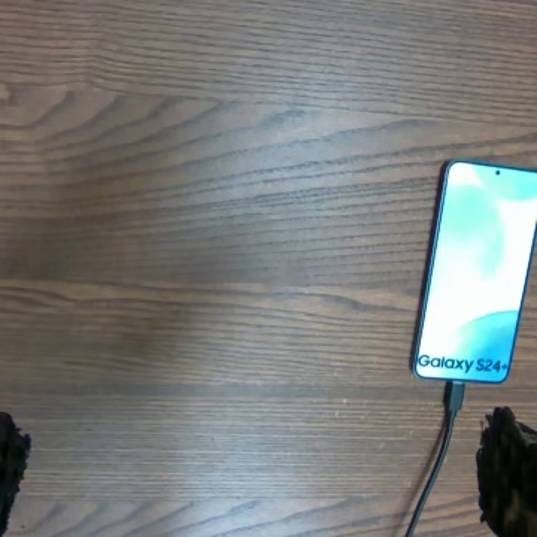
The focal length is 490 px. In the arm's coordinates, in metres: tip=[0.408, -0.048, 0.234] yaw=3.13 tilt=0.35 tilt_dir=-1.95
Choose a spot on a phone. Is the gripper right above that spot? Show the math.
Phone: pixel (492, 194)
Where the gripper would land: (210, 273)
Offset right in the image ~ 0.195 m
Offset up in the image ~ 0.056 m
Image right, in the arm's axes = (cos(yaw), sin(yaw)) = (cos(3.13), sin(3.13)) = (-1.000, 0.012)
Image up, in the arm's axes = (-sin(yaw), cos(yaw)) = (-0.012, -1.000)
Move = offset right * image right + offset up * image up = 0.195 * (-1.000, 0.012) + 0.056 * (-0.012, -1.000) = (-0.196, -0.054) m
Goal = tip + move = (0.408, -0.048) + (-0.196, -0.054) = (0.212, -0.102) m
Distance to move = sqrt((-0.196)**2 + (-0.054)**2) = 0.203 m
Lined up (within 0.02 m)? 0.203 >= 0.02, so no
